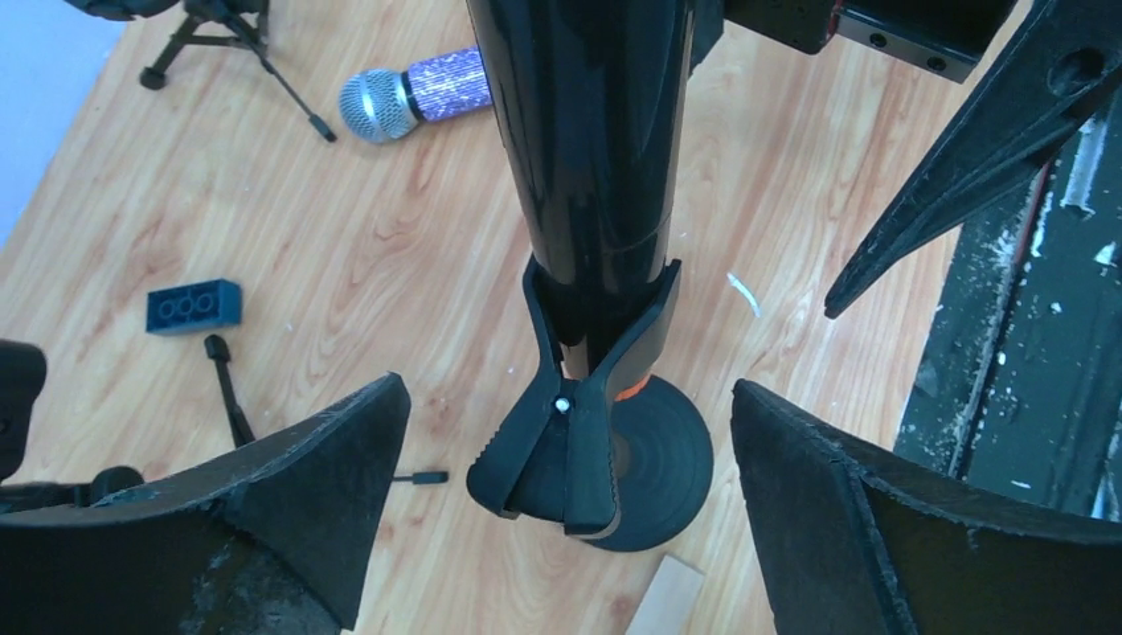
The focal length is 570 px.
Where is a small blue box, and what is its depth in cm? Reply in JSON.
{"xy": [196, 307], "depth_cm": 41.8}
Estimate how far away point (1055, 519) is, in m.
0.067
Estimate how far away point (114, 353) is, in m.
0.445
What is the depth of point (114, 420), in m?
0.433
